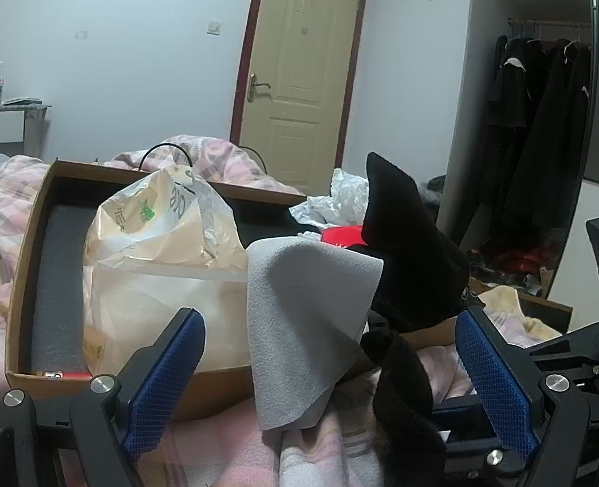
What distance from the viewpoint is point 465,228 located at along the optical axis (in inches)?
52.40

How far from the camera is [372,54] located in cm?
231.2

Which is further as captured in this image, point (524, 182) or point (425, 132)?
point (425, 132)

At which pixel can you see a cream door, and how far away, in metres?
(296,69), 2.254 metres

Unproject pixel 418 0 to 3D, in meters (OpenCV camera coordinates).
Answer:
(0.779, -1.635, 1.857)

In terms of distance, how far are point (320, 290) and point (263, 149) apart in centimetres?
235.7

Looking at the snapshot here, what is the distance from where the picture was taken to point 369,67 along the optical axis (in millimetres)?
2350

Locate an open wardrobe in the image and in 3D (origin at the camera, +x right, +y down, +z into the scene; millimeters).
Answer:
(538, 98), at (875, -523, 994)

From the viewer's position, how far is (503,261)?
135.1 cm

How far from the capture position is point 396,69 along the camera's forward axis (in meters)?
2.115

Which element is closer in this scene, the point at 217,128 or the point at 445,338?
the point at 445,338

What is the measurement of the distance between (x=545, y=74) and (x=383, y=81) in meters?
1.432

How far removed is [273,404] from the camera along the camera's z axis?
0.116 meters

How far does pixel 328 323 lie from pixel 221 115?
225.4 centimetres

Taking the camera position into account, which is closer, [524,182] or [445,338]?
[445,338]

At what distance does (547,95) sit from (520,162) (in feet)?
0.878

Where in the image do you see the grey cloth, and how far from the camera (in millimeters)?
(308,310), 129 millimeters

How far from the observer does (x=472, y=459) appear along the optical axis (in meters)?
0.121

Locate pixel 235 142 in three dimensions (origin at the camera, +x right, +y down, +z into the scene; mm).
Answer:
(-435, -664, 2258)

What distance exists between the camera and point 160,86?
1883 millimetres
